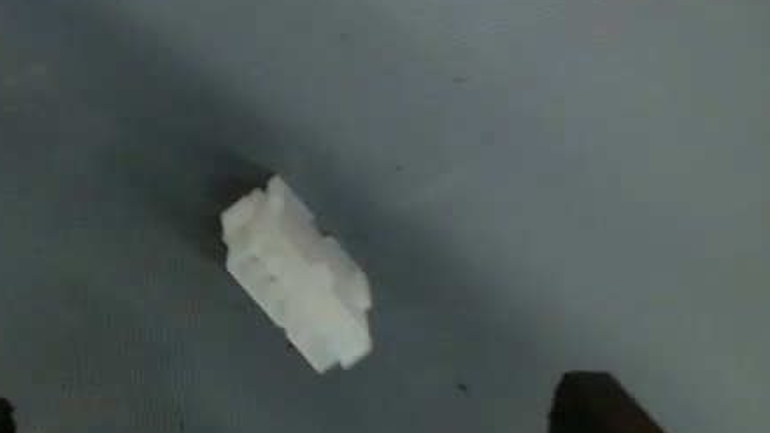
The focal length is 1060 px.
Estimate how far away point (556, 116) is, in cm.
16.4
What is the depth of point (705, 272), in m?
0.172
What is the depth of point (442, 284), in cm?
17.1
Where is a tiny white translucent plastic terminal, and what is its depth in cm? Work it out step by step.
Location: (299, 274)
Edges: (235, 201), (368, 355)
Apparent size = sqrt((368 - 235)**2 + (355 - 201)**2) = 203 px
Real size ~ 3.1 cm
Depth = focal length * real size / apparent size = 1060 * 3.1 / 203 = 16.2 cm
